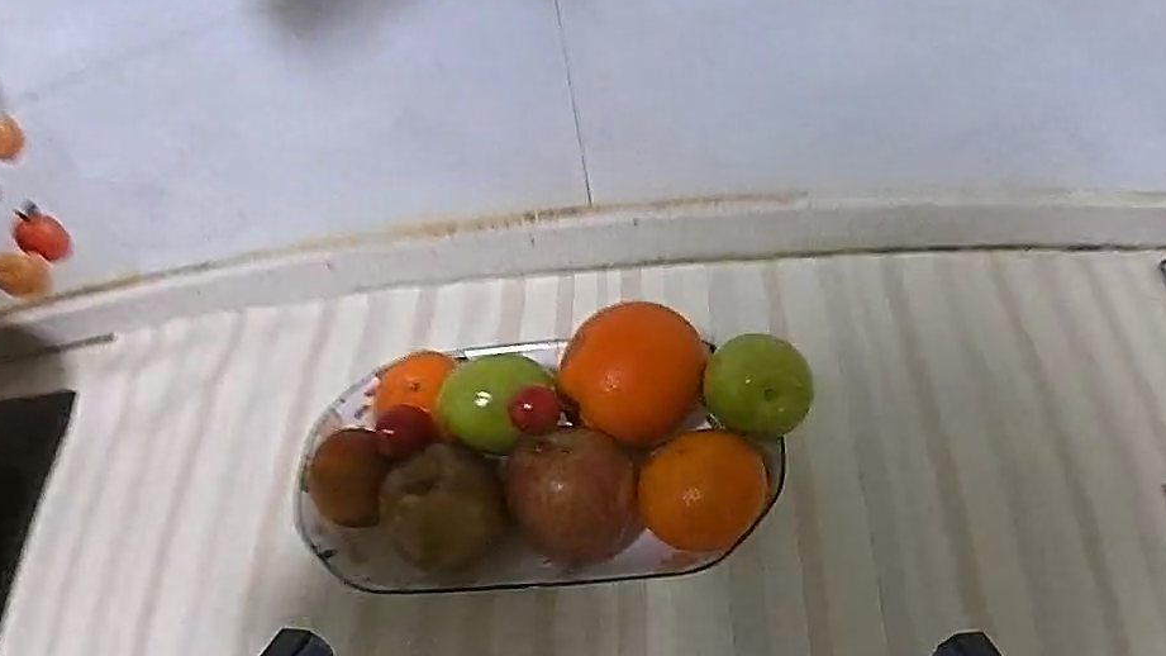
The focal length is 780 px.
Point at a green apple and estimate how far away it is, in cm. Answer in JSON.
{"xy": [757, 381], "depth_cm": 37.7}
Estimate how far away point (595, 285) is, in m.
0.532
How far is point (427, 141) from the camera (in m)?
0.463
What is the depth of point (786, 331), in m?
0.494
